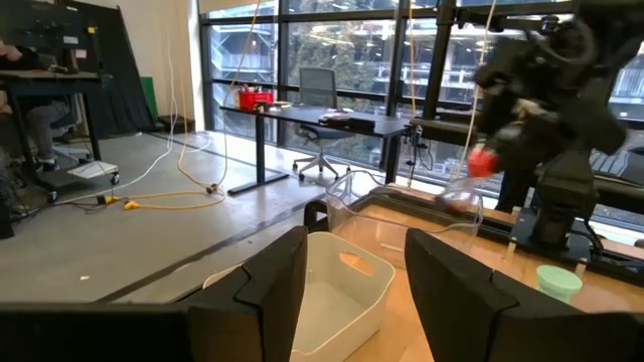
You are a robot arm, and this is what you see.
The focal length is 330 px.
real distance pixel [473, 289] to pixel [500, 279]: 0.01 metres.
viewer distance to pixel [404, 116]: 3.53 metres.
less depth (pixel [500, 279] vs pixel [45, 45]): Pixel [500, 279].
